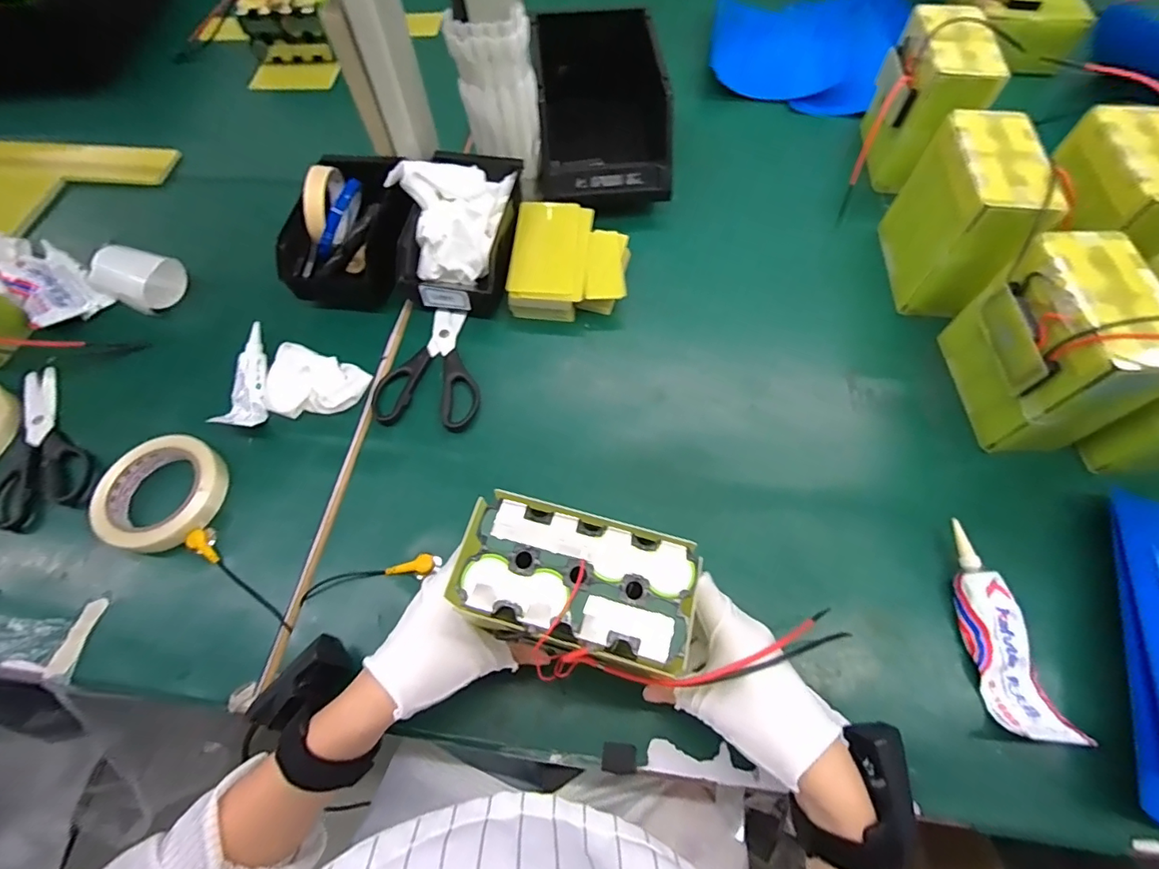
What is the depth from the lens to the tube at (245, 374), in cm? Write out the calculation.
Opposite edges: (258, 321), (212, 423)
Real span across the view ≈ 11.7 cm
Span in pixels = √((258 − 212)² + (423 − 321)²) = 112 px
Focal length ≈ 510 px
Depth = focal length × real span / span in pixels = 510 × 11.7 / 112 = 53.3 cm
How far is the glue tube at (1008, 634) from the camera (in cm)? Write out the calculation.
Opposite edges: (953, 517), (1082, 746)
Real span across the view ≈ 21.1 cm
Span in pixels = √((1082 − 953)² + (746 − 517)²) = 263 px
Depth = focal length × real span / span in pixels = 510 × 21.1 / 263 = 40.9 cm
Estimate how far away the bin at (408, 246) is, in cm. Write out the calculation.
Opposite edges: (473, 153), (443, 309)
Real span across the view ≈ 17.9 cm
Span in pixels = √((473 − 443)² + (309 − 153)²) = 159 px
Depth = focal length × real span / span in pixels = 510 × 17.9 / 159 = 57.4 cm
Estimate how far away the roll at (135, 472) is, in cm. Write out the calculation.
Opposite edges: (92, 493), (227, 493)
Real span across the view ≈ 12.7 cm
Span in pixels = 227 − 92 = 135 px
Depth = focal length × real span / span in pixels = 510 × 12.7 / 135 = 48.0 cm
